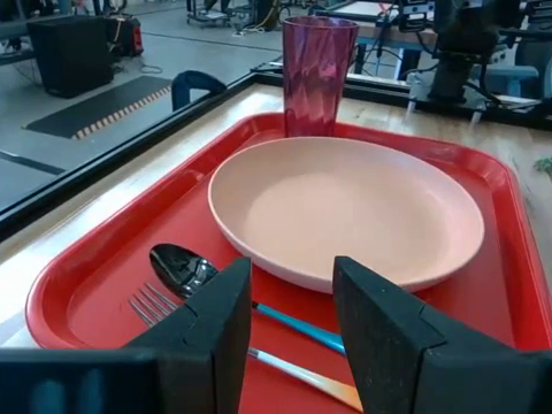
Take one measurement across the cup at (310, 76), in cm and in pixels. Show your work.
Real span ~ 7.3 cm
Edges: (284, 76), (345, 76)
Span in pixels = 345 - 284 = 61 px
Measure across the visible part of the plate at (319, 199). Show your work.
Real span ~ 23.6 cm
Edges: (213, 215), (481, 215)
Span in pixels = 481 - 213 = 268 px
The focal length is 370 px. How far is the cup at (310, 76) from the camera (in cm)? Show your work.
Depth = focal length * real span / span in pixels = 370 * 7.3 / 61 = 44.3 cm
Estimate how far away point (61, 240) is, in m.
0.34
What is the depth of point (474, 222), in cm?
32.3
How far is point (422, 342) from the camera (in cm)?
6.1
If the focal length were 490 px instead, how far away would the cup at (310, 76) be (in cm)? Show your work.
Depth = focal length * real span / span in pixels = 490 * 7.3 / 61 = 58.6 cm
